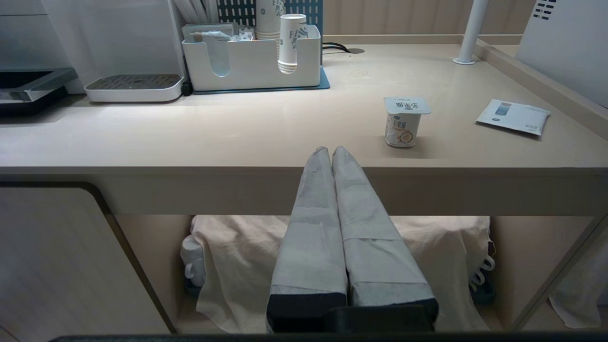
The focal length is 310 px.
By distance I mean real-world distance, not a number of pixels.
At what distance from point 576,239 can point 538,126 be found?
0.705 ft

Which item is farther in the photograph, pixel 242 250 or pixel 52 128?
pixel 242 250

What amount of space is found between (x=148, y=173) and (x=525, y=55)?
845mm

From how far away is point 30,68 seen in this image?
628mm

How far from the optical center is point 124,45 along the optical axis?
65.1 centimetres

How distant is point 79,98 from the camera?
658 millimetres

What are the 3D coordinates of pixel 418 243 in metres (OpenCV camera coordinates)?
(0.267, 0.159, 0.714)

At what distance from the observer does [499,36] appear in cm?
94.9

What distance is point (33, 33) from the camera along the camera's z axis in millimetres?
589

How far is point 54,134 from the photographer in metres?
0.53

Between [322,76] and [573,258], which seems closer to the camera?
[573,258]

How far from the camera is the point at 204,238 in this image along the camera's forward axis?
0.74 meters

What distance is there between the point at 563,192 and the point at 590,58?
0.30m

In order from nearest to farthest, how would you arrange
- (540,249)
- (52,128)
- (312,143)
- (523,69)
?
(312,143), (52,128), (540,249), (523,69)

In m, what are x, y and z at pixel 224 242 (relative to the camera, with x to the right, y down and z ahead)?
(-0.188, 0.163, 0.746)

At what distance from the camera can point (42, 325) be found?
731 mm

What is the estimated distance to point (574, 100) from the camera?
1.808 ft

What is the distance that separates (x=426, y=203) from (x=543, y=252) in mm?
338

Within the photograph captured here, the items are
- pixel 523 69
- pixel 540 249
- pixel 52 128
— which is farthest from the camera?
pixel 523 69

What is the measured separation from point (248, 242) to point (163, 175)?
344 mm

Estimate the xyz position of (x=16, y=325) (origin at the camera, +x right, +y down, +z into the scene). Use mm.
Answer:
(-675, 354, 732)

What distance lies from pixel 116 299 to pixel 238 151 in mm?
457
